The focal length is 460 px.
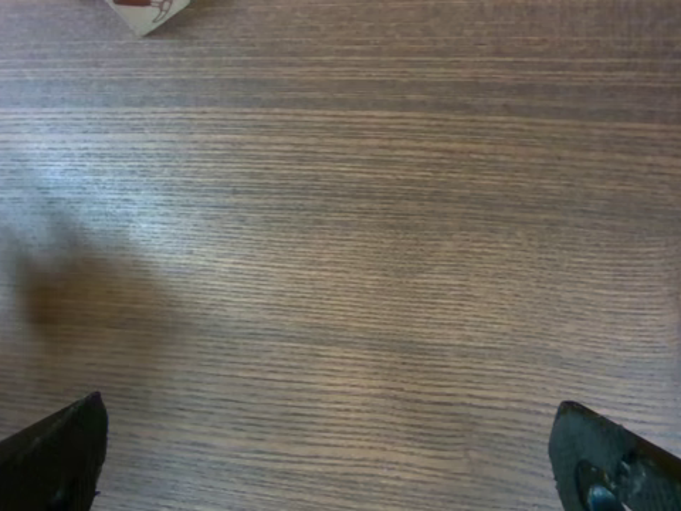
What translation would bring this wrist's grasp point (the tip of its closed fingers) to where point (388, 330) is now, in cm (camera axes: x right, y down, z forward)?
(2.2, -0.4, 9.3)

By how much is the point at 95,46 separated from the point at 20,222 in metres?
0.090

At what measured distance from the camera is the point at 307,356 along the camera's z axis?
19.0 centimetres

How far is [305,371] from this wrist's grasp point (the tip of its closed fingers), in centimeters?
9.6

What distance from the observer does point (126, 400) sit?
0.642 ft

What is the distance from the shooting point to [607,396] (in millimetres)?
178

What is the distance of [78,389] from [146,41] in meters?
0.161

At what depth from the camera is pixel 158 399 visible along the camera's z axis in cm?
19.4

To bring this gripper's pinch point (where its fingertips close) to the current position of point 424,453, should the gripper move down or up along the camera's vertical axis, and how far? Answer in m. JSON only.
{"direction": "down", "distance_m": 0.044}

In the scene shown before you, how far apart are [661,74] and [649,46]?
1.3 cm

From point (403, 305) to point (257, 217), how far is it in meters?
0.072

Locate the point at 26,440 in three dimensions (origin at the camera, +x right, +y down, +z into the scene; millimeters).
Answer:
(-50, 29, 71)

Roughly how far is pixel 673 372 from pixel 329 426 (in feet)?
0.437

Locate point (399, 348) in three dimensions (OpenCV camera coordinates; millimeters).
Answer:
(24, 38, 187)

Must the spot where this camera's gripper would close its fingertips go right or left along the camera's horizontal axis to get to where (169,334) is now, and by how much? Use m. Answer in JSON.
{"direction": "left", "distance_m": 0.071}

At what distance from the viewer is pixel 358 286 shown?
0.191 m

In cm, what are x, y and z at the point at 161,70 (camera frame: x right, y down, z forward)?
(-8.3, -8.5, 20.9)

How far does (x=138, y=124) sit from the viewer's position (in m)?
0.207

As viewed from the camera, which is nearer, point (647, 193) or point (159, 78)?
point (647, 193)

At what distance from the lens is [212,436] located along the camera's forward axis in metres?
0.191

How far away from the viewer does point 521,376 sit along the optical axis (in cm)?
18.1

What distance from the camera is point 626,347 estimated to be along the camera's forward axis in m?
0.179

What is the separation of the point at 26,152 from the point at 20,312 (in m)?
0.075

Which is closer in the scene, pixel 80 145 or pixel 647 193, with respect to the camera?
pixel 647 193

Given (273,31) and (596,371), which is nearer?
(596,371)
